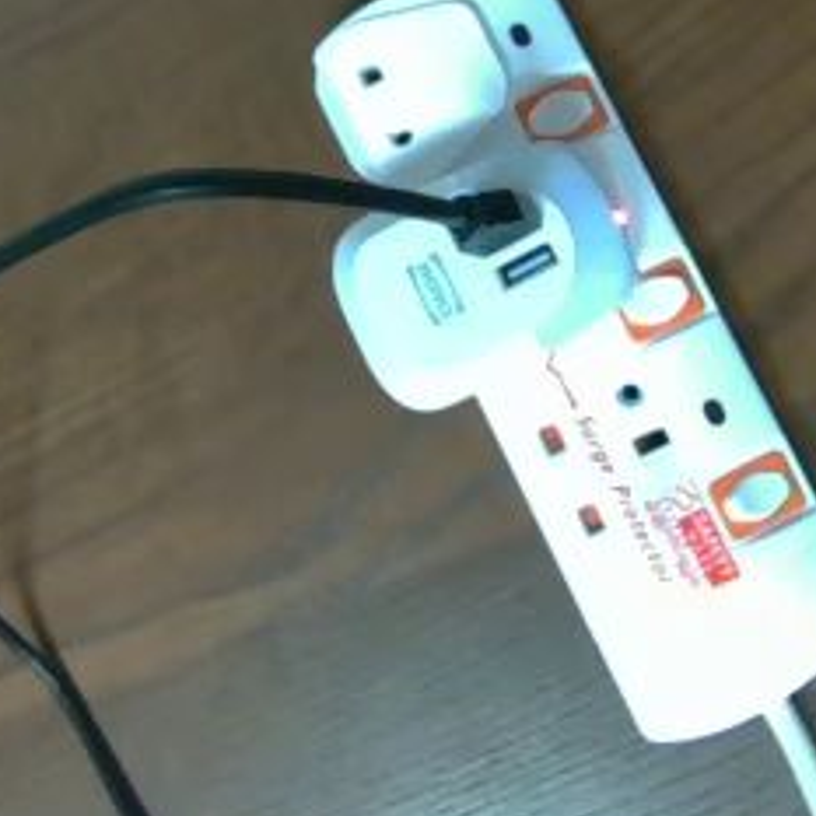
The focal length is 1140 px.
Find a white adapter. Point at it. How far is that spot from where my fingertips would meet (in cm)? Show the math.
Where the fingertips would meet: pixel (410, 725), depth ≈ 9.5 cm
White adapter: pixel (558, 327), depth ≈ 26.2 cm
Forward = object depth - fingertip depth = 26.2 - 9.5 = 16.7 cm
Right of the fingertips ≈ 3.4 cm
Down from the fingertips ≈ -3.0 cm
Total distance = sqrt(forward^2 + right^2 + down^2) = sqrt(16.7^2 + 3.4^2 + (-3.0)^2) = 17.3 cm
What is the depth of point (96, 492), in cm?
34.8
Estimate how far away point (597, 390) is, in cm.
28.9
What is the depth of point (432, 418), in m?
0.326
